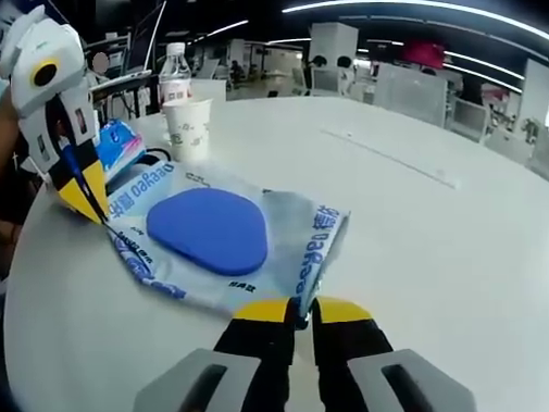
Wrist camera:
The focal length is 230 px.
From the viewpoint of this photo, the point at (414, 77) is one thousand eighty-one millimetres away.
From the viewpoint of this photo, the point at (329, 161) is three hundred thirty-two millimetres away.
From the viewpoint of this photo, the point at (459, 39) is two thousand three hundred eighty millimetres away.
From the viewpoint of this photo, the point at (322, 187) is two hundred sixty-six millimetres away.
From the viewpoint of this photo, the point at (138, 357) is ninety-eight millimetres away.
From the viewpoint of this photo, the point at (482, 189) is two hundred eighty-one millimetres away.
